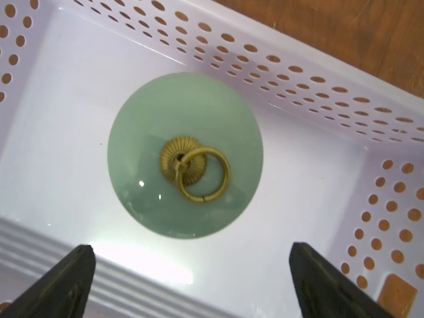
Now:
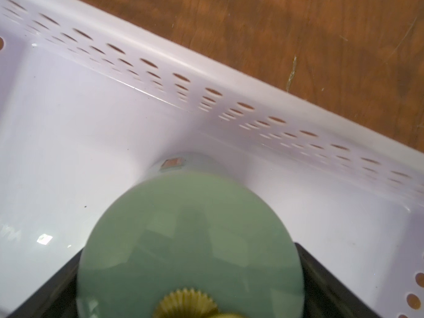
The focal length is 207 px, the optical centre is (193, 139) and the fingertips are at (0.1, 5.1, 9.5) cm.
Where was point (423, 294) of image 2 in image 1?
[373, 209]
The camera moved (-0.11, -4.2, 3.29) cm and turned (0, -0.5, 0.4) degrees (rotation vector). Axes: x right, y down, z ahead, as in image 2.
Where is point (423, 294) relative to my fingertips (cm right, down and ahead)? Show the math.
Match in image 1: (373, 209)
Lens distortion: small
Corrected for the turn = (373, 209) rotated by (0, 0.5, -0.4) degrees = (377, 208)
Parallax in y = 208 - 294 = -86 px
Pixels from centre = 208 - 139 = 69 px
Depth = (focal length * move down - pixels from centre * move ahead) / parallax = (207 * (-4.2) - 69 * 3.29) / (-86) = (-869.4 - 227.01) / (-86) = -1096.41 / (-86) = 12.7 cm
Right of the camera ~ 14.1 cm
Down from the camera ~ 8.9 cm
Offset = (right, down, depth) - fingertips = (14.1, 8.9, 12.7) - (0.1, 5.1, 9.5) = (14.0, 3.8, 3.2) cm
Between the fingers? no
